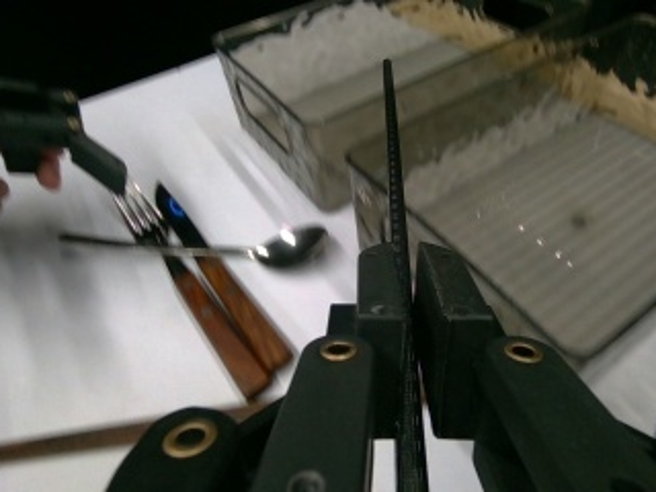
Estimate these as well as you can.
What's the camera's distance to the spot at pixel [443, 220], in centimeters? Estimated at 29.8 centimeters.
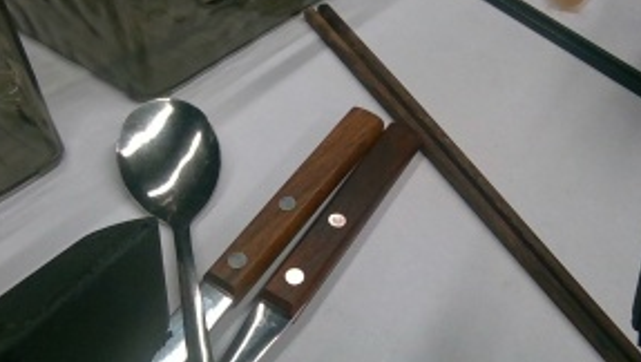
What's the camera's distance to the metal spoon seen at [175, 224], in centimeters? Estimated at 16.7 centimeters.
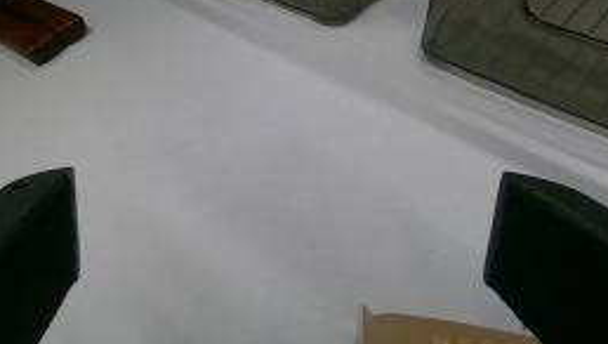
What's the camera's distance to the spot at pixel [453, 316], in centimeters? Estimated at 14.7 centimeters.
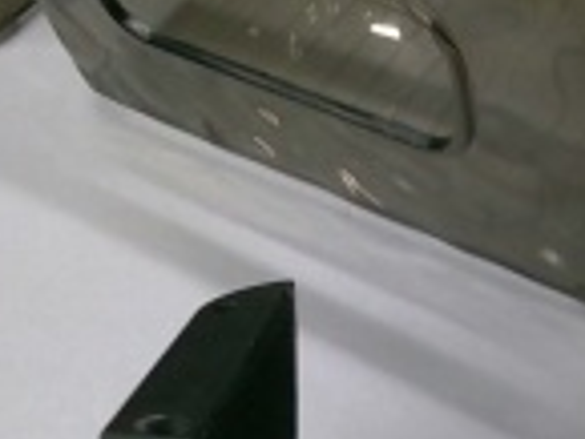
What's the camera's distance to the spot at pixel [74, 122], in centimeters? Estimated at 22.7 centimeters.
